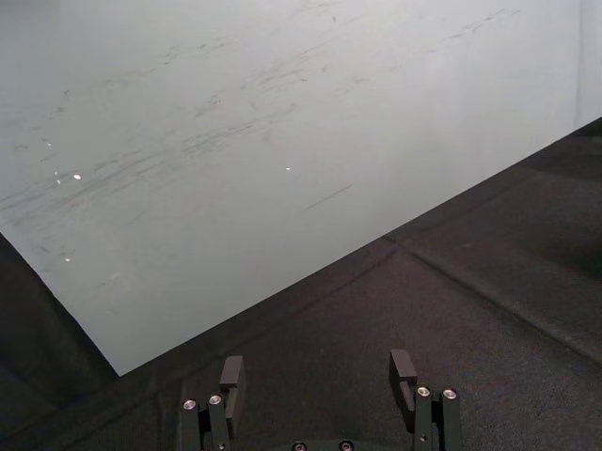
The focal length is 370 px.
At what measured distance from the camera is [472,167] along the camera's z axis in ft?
2.45

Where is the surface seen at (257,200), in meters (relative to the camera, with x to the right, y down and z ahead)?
(-0.084, -0.045, 0.669)

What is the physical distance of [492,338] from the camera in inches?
13.24

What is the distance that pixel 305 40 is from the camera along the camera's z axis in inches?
23.96

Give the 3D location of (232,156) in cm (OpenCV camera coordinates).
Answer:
(-12.3, -11.9, 64.1)

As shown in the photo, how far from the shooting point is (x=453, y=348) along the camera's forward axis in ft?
1.16

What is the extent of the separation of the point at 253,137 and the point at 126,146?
211 mm

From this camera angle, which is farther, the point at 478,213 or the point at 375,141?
the point at 375,141

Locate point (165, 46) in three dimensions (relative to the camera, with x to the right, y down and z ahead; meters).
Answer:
(-0.224, -0.289, 0.595)

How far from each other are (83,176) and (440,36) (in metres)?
0.66

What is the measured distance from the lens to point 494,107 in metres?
0.72

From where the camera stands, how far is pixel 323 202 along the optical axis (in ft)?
2.26

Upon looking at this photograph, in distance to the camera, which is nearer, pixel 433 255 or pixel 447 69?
pixel 433 255

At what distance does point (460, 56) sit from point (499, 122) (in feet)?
0.52

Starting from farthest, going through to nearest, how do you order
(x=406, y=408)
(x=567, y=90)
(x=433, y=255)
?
(x=567, y=90) → (x=433, y=255) → (x=406, y=408)

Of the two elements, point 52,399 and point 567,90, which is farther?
point 567,90

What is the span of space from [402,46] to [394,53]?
0.02 metres

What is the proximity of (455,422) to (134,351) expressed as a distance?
0.70 metres

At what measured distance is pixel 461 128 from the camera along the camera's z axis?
711mm

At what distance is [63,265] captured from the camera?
2.124 ft

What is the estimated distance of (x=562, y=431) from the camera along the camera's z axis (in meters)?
0.23

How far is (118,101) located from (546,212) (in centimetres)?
65.6

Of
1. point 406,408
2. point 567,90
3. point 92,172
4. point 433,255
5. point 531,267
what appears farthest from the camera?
point 567,90
